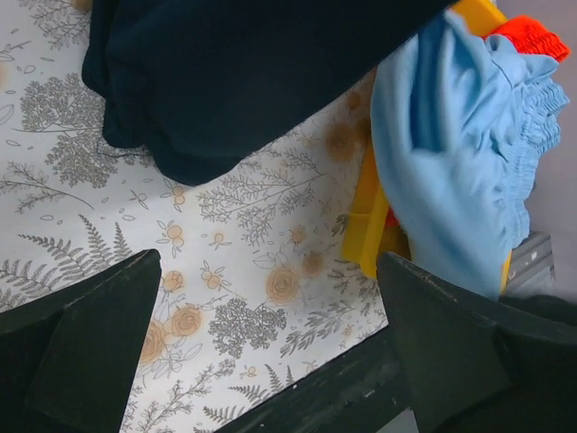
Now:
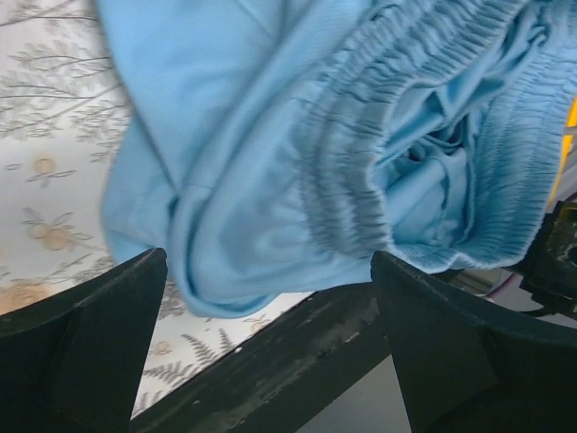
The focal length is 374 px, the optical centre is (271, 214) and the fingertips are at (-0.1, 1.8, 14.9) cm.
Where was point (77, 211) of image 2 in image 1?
[227, 266]
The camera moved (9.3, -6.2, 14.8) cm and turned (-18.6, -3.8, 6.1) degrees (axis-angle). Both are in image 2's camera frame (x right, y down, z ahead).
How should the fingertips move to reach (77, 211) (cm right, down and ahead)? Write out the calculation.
Match in image 1: (227, 266)
Lens distortion: small
With the camera's turn undone = (227, 266) rotated by (18.6, 3.8, -6.1) degrees = (251, 147)
Shift in x = 251 − 77 = 174 px
Pixels from centre = 251 − 271 = -20 px
Depth = (focal length × move right − pixels from centre × move ahead) / shift = (374 × 9.3 − (-20) × 14.8) / 174 = (3478.2 − (-296)) / 174 = 3774.2 / 174 = 21.7 cm
Right of the camera = (x − centre x) × depth / focal length = (77 − 271) × 21.7 / 374 = -11.3 cm
Down from the camera = (y − centre y) × depth / focal length = (211 − 214) × 21.7 / 374 = -0.2 cm
Offset = (right, down, depth) − fingertips = (-11.3, -0.2, 21.7) − (-0.1, 1.8, 14.9) = (-11.2, -2.0, 6.8) cm
Between the fingers? no
